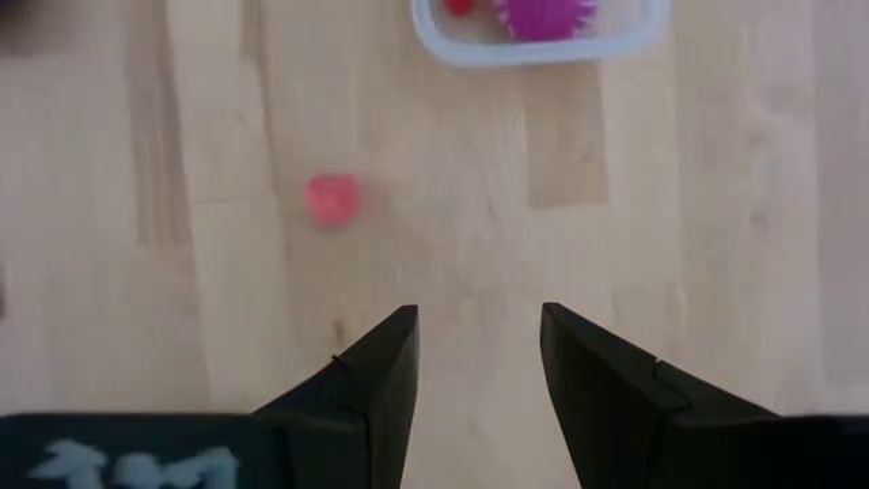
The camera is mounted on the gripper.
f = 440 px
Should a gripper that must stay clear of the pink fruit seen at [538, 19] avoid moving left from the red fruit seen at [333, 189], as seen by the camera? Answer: no
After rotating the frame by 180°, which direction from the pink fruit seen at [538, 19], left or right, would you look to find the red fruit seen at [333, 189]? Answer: right
